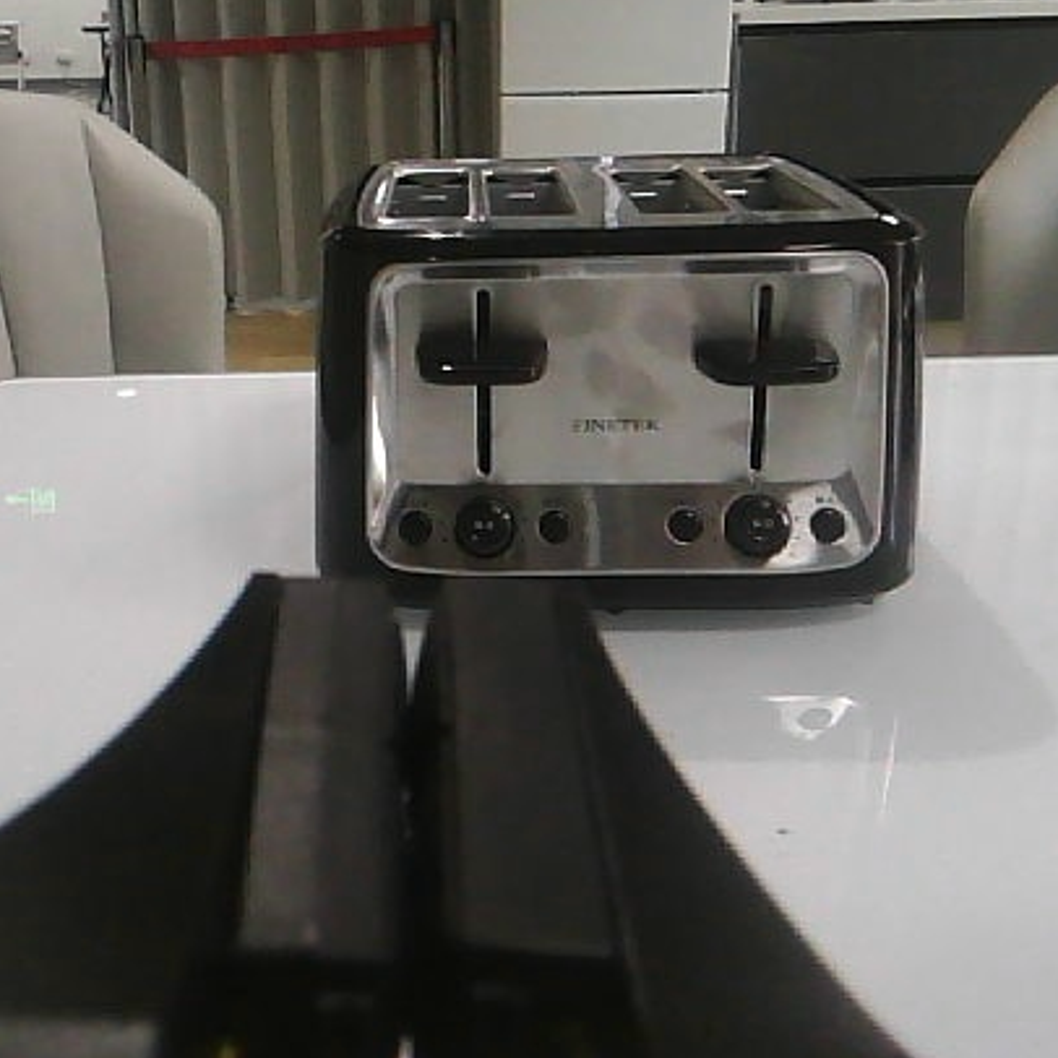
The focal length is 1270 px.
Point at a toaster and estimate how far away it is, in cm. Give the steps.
Location: (618, 373)
Edges: (319, 383), (918, 383)
Apparent size = 918 - 319 = 599 px
Actual size: about 25.0 cm
Depth = focal length * actual size / apparent size = 1270 * 25.0 / 599 = 53.0 cm
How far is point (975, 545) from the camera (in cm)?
63.6
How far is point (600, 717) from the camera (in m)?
0.095
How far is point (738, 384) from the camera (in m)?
0.518
